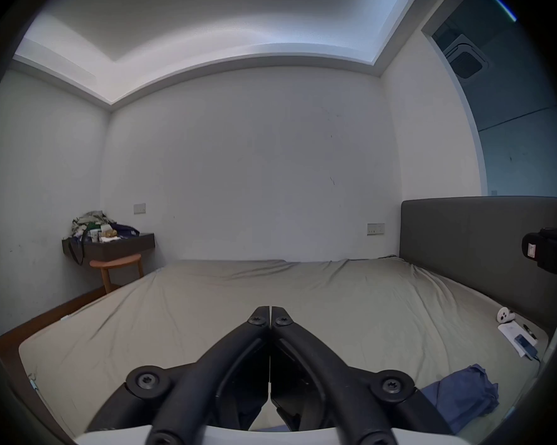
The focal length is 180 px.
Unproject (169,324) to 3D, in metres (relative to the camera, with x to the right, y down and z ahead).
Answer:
(-0.409, 0.384, 0.518)

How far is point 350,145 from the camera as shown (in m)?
1.358

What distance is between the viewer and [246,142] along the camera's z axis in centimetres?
137.7

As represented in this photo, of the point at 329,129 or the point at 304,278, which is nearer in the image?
the point at 304,278

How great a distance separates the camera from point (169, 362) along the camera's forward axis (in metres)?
0.336

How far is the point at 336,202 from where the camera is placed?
138.8 centimetres

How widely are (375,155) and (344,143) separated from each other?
0.987 feet

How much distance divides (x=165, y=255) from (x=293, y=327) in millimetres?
1750

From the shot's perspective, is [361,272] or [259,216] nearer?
[361,272]

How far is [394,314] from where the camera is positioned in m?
0.560

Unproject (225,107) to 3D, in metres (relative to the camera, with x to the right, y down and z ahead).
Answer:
(-0.467, -1.045, 1.361)

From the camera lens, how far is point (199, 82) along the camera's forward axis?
1343 millimetres

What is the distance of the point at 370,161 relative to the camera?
53.51 inches

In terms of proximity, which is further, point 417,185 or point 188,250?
point 188,250

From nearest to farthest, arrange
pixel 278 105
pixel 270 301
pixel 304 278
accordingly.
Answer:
pixel 270 301 < pixel 304 278 < pixel 278 105

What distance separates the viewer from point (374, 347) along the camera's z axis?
0.407 m

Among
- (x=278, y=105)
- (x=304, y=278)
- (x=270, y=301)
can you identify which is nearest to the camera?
(x=270, y=301)

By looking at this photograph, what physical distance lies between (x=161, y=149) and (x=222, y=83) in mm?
873

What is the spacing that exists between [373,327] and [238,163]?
1391 millimetres

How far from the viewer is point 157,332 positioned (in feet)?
1.497

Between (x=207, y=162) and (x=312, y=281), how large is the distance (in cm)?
123.2

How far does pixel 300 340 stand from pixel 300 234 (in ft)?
4.435

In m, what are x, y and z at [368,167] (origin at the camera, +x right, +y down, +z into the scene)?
(0.766, -0.469, 1.363)
